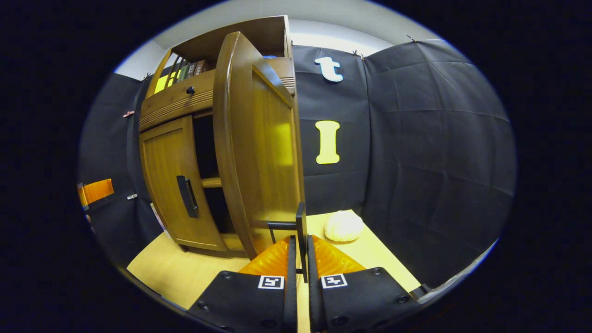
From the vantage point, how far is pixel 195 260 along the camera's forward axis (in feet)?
1.370

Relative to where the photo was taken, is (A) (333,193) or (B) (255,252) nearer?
(B) (255,252)

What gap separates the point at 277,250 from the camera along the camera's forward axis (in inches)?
4.07

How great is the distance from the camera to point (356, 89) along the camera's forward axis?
896 mm

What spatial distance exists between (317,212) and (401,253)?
75.3 centimetres

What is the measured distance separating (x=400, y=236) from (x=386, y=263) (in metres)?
0.558

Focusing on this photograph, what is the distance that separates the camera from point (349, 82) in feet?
2.868

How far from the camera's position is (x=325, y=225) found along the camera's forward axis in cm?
61.6

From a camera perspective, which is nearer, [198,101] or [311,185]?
[198,101]

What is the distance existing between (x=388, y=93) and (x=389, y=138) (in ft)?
1.187

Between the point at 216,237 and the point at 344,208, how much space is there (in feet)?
3.114

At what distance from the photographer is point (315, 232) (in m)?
0.658

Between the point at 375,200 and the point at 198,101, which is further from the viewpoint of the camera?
the point at 375,200

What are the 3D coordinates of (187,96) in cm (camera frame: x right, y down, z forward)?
(-31.6, -23.9, 28.8)

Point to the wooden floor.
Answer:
(185, 273)

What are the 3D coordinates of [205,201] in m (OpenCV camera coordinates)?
(-0.273, 0.107, 0.374)

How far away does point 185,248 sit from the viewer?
1.493 feet

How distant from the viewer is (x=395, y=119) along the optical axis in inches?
29.70
